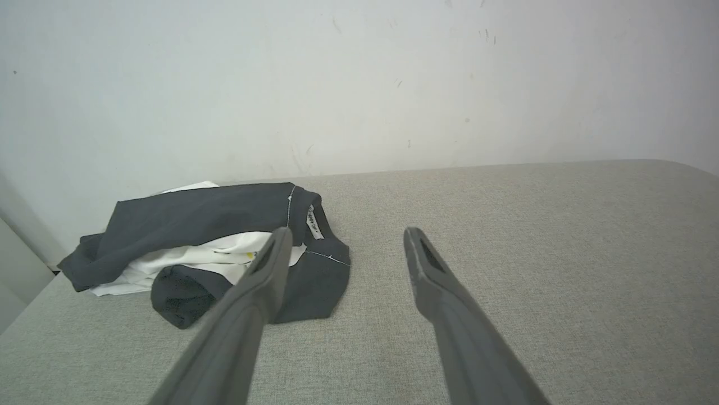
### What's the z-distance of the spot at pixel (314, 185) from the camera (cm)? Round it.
46 cm

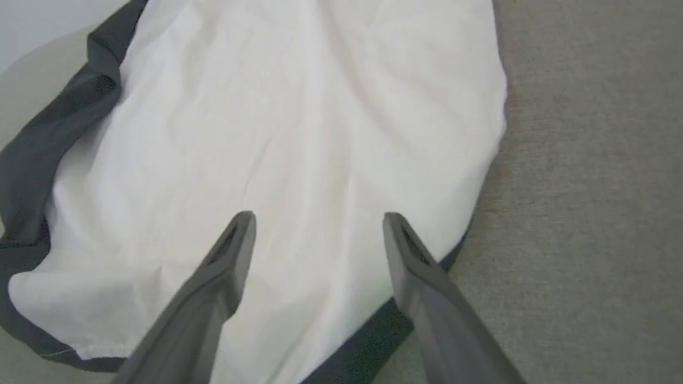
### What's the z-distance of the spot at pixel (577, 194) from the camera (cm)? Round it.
15 cm

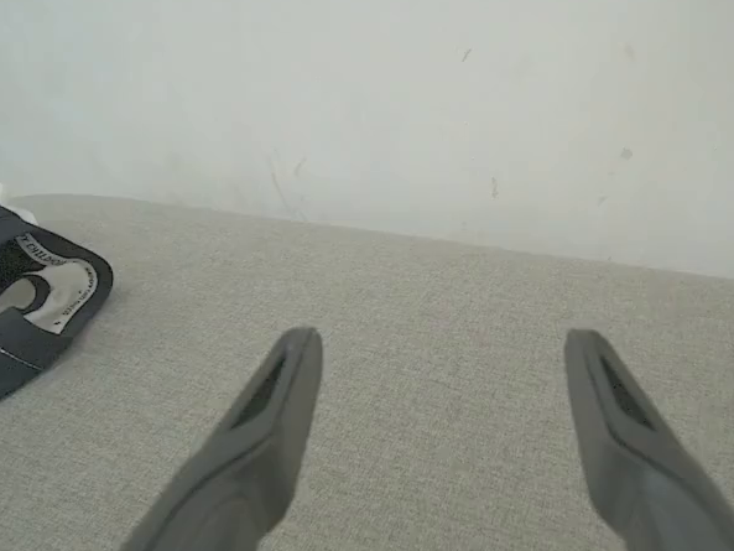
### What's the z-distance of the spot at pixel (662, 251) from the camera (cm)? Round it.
53 cm

